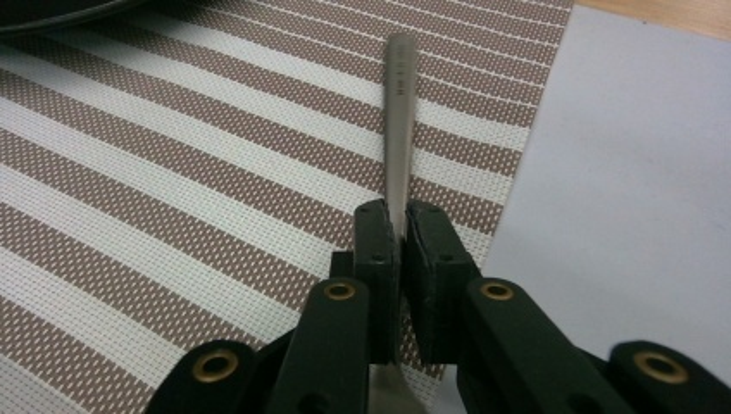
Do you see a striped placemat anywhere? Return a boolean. True
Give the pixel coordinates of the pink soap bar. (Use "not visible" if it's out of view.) not visible
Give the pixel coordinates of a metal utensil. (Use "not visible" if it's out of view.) (x=399, y=104)
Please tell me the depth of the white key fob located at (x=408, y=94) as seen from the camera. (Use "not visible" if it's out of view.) not visible
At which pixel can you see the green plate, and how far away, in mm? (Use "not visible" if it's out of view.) not visible
